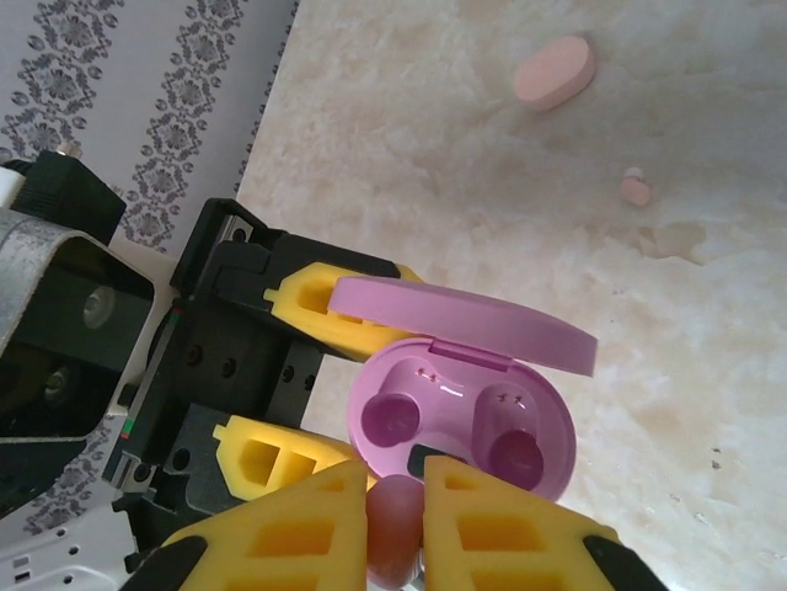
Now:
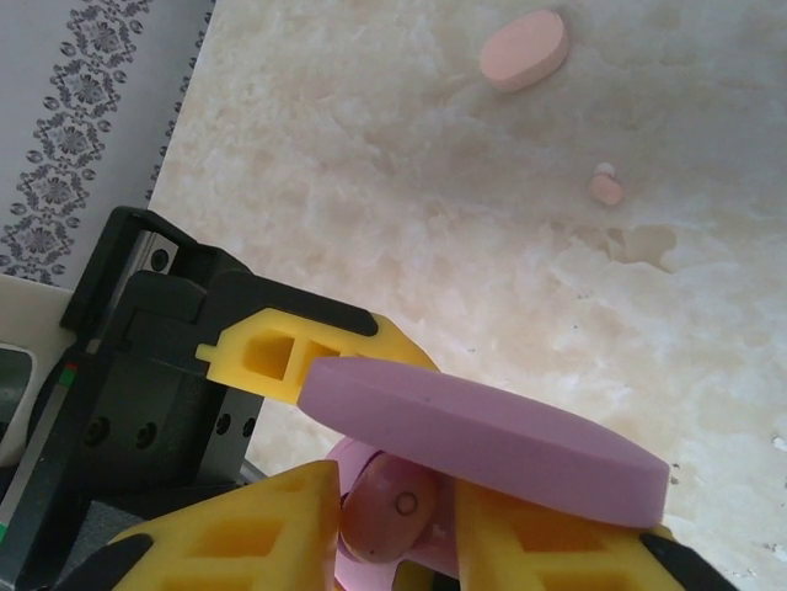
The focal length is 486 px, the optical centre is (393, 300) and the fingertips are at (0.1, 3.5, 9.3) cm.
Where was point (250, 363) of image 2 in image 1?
[303, 303]
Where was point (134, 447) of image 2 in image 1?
[220, 375]
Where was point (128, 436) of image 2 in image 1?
[216, 365]
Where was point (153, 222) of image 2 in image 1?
[234, 208]
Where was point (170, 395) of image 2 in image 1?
[246, 341]
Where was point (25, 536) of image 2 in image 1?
[147, 424]
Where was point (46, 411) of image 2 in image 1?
[159, 343]
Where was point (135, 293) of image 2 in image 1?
[221, 253]
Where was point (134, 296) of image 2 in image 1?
[220, 255]
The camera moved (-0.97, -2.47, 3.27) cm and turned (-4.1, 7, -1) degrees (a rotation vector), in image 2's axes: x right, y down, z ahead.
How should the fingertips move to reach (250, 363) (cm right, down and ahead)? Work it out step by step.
In image 1: (303, 303)
Lens distortion: small
With the camera's turn undone = (303, 303) rotated by (4.1, -7, 1) degrees = (240, 266)
Disparity in y = 266 - 363 = -97 px
Pixels from centre = 266 - 300 = -34 px
Depth = (focal length * move down - pixels from centre * move ahead) / disparity = (486 * (-2.47) - (-34) * 3.27) / (-97) = (-1200.42 - (-111.18)) / (-97) = -1089.24 / (-97) = 11.2 cm
Right of the camera = (x - centre x) * depth / focal length = (250 - 393) * 11.2 / 486 = -3.3 cm
Down from the camera = (y - centre y) * depth / focal length = (363 - 300) * 11.2 / 486 = 1.5 cm
From the fingertips = (right, down, depth) - fingertips = (-3.3, 1.5, 11.2) - (0.1, 3.5, 9.3) = (-3.4, -2.0, 1.9) cm
Between the fingers? no
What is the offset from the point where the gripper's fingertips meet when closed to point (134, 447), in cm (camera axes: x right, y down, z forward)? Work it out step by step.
In image 1: (220, 375)
Lens distortion: small
With the camera's turn undone = (220, 375) rotated by (4.1, -7, 1) degrees = (150, 339)
Disparity in y = 339 - 447 = -108 px
Pixels from centre = 339 - 300 = 39 px
Depth = (focal length * move down - pixels from centre * move ahead) / disparity = (486 * (-2.47) - 39 * 3.27) / (-108) = (-1200.42 - 127.53) / (-108) = -1327.95 / (-108) = 12.3 cm
Right of the camera = (x - centre x) * depth / focal length = (134 - 393) * 12.3 / 486 = -6.6 cm
Down from the camera = (y - centre y) * depth / focal length = (447 - 300) * 12.3 / 486 = 3.7 cm
From the fingertips = (right, down, depth) - fingertips = (-6.6, 3.7, 12.3) - (0.1, 3.5, 9.3) = (-6.7, 0.2, 3.0) cm
Between the fingers? no
